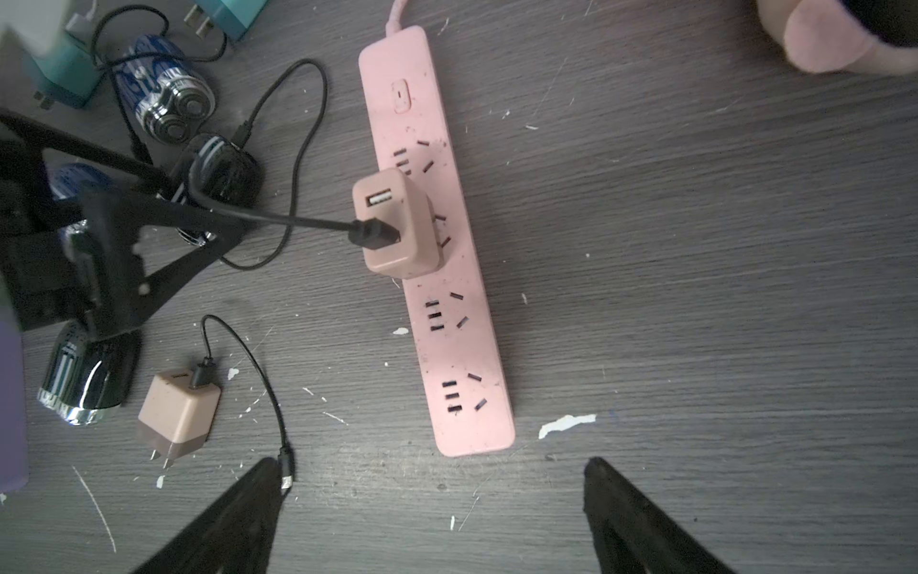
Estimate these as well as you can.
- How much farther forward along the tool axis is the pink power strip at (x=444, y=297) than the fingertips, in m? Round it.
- roughly 0.10 m
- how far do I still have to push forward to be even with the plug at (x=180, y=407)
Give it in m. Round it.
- roughly 0.10 m
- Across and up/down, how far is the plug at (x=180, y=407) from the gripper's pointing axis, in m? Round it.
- 0.18 m left / 0.08 m down
